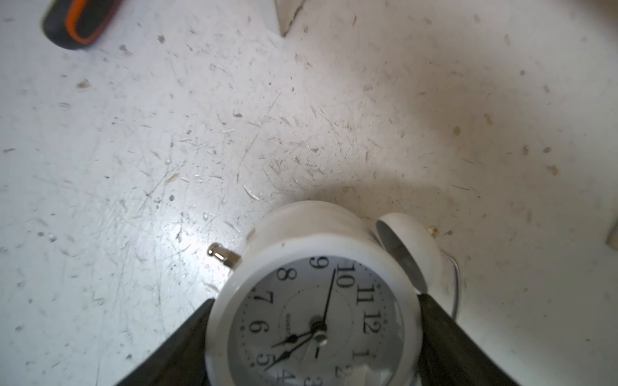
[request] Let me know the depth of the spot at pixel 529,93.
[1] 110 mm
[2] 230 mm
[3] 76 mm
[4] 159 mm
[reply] 4
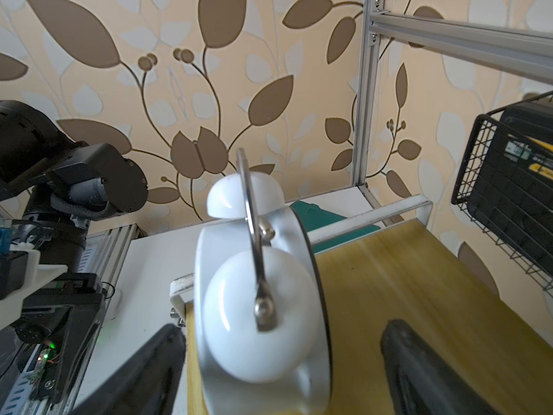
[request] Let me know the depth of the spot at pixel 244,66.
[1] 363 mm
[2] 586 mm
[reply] 2
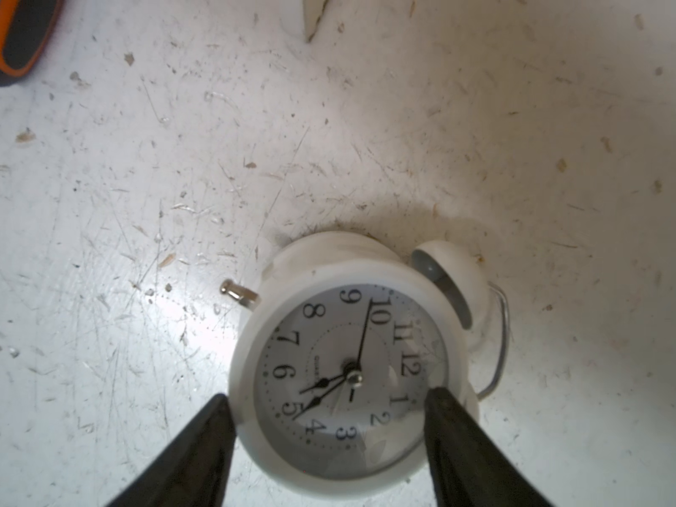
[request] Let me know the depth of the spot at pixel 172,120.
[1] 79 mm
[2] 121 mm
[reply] 2
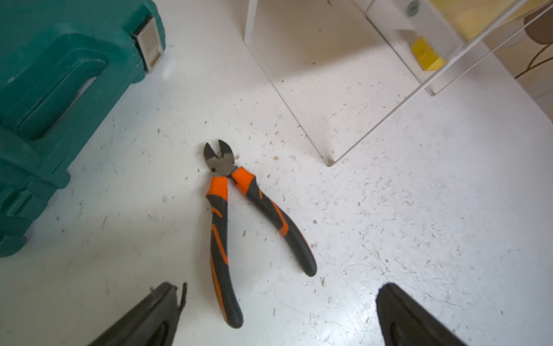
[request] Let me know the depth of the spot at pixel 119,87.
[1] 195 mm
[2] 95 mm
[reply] 1
